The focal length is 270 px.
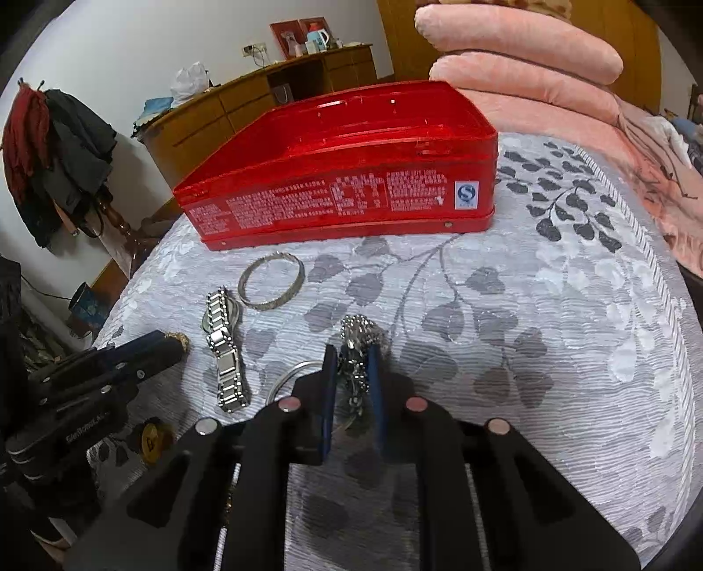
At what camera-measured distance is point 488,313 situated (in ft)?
0.424

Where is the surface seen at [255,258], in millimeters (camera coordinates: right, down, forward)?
(-75, -23, 199)

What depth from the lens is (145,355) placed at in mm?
122

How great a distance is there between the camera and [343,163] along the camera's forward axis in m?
0.143

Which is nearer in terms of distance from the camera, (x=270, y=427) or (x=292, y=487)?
(x=270, y=427)

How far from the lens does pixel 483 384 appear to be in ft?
0.352

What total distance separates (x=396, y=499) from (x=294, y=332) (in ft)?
0.339

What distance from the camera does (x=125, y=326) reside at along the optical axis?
0.192 meters

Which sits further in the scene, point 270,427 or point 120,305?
point 120,305

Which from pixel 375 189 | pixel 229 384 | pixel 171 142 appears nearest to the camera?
pixel 229 384

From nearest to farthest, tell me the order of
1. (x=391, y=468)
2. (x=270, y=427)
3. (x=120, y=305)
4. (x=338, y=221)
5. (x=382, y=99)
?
(x=270, y=427)
(x=391, y=468)
(x=338, y=221)
(x=120, y=305)
(x=382, y=99)

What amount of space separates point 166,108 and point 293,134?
1.505m

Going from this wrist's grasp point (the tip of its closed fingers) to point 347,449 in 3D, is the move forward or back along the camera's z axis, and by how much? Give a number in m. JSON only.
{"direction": "back", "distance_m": 0.025}

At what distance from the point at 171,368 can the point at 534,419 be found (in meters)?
0.214

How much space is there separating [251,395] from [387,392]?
0.274 ft

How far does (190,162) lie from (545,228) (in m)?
1.571

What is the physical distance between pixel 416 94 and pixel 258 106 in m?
1.542

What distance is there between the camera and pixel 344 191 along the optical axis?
0.521 ft

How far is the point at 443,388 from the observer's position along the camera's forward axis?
11.2cm

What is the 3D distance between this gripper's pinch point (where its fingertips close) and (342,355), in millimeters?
7

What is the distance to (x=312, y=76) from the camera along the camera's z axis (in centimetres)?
165.9

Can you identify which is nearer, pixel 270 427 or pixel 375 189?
pixel 270 427

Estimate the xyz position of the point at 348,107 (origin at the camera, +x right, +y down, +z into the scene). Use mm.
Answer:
(-6, -237, 297)

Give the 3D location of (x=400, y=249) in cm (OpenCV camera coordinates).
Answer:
(3.0, -2.5, 17.2)

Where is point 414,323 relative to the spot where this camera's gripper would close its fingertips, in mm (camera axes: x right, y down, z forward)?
(31, -18, 8)

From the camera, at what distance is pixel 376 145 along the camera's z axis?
13.2 cm

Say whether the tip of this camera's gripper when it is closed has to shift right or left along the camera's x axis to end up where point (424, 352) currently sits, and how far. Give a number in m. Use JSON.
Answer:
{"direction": "right", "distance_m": 0.034}
